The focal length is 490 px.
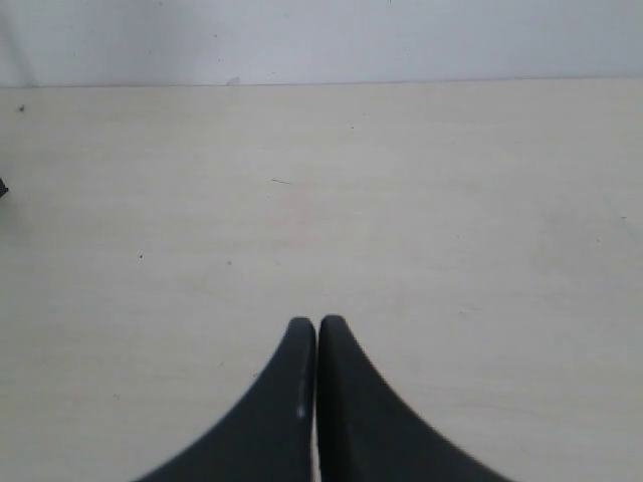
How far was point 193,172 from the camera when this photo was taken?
518 millimetres

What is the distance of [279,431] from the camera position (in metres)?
0.070

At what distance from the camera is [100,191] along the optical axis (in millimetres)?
500

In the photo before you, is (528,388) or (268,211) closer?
(528,388)

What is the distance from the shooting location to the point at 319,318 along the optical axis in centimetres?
35.0

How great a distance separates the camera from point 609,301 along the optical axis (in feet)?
1.134

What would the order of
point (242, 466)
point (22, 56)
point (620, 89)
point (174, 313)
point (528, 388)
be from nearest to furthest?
1. point (242, 466)
2. point (528, 388)
3. point (174, 313)
4. point (620, 89)
5. point (22, 56)

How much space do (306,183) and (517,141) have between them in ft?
0.748

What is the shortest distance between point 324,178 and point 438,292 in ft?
0.593

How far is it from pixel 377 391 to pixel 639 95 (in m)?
0.646

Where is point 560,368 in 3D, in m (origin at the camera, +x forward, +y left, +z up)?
(0.308, -0.148, -0.091)

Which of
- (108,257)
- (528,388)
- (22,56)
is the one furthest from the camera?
(22,56)

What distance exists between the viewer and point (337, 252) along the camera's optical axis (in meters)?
0.403

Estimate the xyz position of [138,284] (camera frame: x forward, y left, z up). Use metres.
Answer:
(0.390, 0.143, -0.050)

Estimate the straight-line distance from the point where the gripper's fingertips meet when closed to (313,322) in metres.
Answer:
0.209

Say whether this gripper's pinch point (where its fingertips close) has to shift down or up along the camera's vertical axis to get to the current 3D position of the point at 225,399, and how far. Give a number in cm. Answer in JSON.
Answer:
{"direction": "down", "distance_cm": 7.8}

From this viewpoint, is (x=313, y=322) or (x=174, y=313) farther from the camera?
(x=174, y=313)

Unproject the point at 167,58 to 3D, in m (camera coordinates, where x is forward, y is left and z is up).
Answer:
(0.690, 0.212, 0.225)

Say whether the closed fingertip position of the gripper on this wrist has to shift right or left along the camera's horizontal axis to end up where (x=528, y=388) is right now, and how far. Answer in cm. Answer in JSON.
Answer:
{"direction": "right", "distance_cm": 12.5}

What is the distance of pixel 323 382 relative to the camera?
3.70 inches

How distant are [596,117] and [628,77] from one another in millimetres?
131

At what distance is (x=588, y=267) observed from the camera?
1.221ft

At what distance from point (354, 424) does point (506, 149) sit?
0.488 m

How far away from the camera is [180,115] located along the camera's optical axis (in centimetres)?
63.0

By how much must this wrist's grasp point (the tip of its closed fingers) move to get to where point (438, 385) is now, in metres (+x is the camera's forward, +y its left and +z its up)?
(0.183, -0.073, -0.068)

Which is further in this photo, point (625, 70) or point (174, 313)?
point (625, 70)

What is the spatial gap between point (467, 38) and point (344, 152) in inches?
9.37
